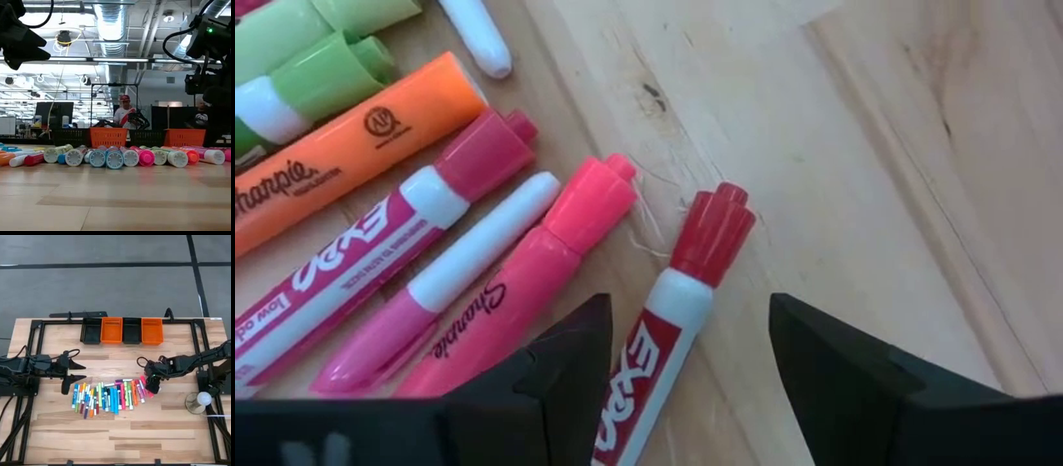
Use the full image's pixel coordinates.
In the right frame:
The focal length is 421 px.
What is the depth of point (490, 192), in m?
0.13
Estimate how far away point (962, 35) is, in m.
0.14
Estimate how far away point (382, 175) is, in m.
0.13
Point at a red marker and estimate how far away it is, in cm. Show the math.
Position in the image: (681, 298)
Edges: (639, 313), (694, 340)
Size in pixels = sqrt((694 - 639)**2 + (340 - 313)**2) = 61 px
Real size ~ 1.7 cm
Depth = focal length * real size / size in pixels = 421 * 1.7 / 61 = 11.7 cm
